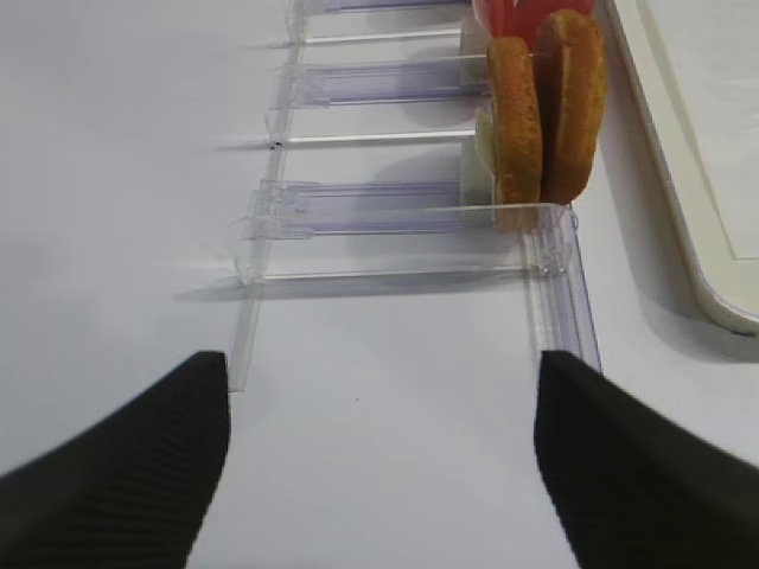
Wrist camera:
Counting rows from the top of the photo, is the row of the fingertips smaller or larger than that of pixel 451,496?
smaller
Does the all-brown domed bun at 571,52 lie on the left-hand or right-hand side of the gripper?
right
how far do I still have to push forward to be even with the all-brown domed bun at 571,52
around 6.6 in
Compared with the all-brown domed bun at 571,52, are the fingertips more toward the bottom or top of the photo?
bottom
